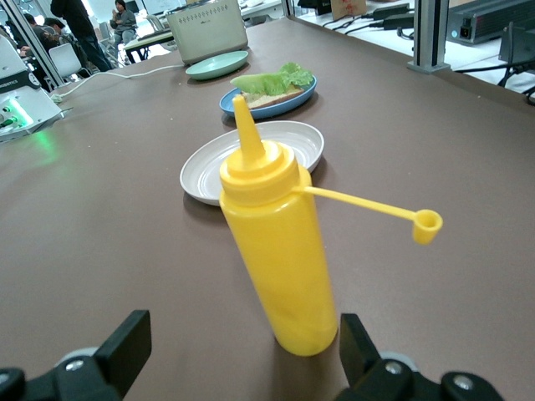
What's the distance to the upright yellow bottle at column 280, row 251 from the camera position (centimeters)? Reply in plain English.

Looks like 16.1 centimetres.

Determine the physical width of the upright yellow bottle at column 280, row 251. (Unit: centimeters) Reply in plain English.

Close to 4.4 centimetres.

